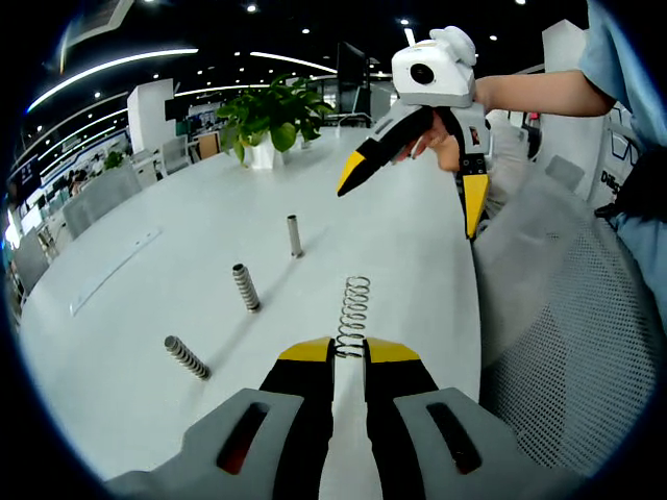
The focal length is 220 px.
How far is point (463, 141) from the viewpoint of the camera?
15.4 cm

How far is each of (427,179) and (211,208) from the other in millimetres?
552

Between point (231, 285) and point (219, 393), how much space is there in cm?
13.6

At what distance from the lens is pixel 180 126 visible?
255.9 centimetres

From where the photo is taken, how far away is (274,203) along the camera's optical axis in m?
0.43

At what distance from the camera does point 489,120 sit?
0.58 m

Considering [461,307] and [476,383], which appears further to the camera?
[461,307]

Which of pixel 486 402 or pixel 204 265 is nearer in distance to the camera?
pixel 486 402

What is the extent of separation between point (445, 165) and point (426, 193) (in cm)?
25.3

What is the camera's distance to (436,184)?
0.52 meters

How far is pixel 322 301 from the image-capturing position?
0.749 ft

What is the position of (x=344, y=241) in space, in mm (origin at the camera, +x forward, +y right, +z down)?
(320, 3, -3)

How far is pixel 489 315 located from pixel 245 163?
769mm

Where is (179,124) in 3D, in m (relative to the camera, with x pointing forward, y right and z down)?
(2.533, -2.716, -1.982)

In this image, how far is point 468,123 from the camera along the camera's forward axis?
15.2 cm

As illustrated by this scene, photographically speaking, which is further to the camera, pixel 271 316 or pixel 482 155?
pixel 271 316

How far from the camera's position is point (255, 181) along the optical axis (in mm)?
561
